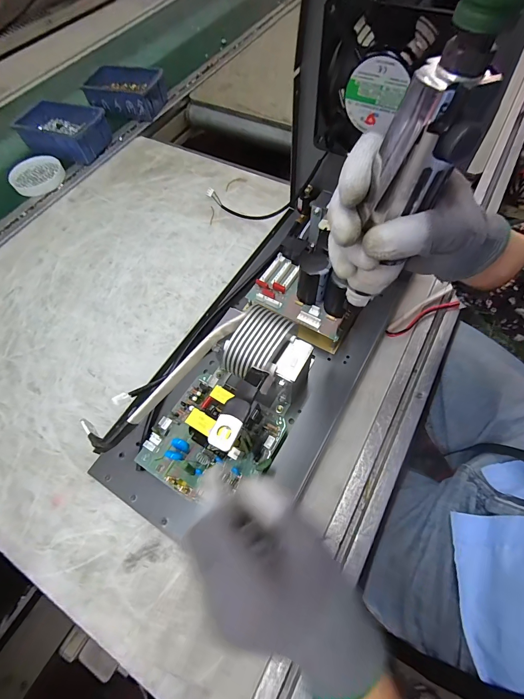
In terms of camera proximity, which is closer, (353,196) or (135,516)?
(353,196)

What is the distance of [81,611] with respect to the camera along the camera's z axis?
0.285 meters

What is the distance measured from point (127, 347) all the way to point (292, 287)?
0.723 ft

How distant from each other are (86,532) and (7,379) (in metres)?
0.217

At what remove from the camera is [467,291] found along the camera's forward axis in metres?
0.287

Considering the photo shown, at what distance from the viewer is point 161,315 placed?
42.7 cm

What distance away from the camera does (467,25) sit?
4.99 inches

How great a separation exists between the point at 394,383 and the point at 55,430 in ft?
1.271

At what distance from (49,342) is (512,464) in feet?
1.931

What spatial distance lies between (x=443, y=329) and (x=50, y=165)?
696 mm

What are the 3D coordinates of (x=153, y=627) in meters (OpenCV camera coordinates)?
(-0.094, 0.241, 0.279)

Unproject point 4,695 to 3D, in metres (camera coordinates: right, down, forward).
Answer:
(-0.336, 0.450, 0.419)

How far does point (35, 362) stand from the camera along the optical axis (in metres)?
0.404

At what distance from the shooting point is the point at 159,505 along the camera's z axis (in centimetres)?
31.4

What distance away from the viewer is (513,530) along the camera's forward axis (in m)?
0.317

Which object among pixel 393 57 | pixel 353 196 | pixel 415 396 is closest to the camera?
pixel 353 196

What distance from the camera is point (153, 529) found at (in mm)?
310

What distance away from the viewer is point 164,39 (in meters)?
0.821

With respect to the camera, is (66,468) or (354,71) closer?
(354,71)

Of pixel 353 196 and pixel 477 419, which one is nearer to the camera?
pixel 353 196

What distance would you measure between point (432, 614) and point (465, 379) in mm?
294

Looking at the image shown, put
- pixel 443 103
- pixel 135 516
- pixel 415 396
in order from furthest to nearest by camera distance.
pixel 415 396 → pixel 135 516 → pixel 443 103

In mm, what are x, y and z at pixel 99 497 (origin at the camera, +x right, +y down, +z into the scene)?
(-165, 149, 326)
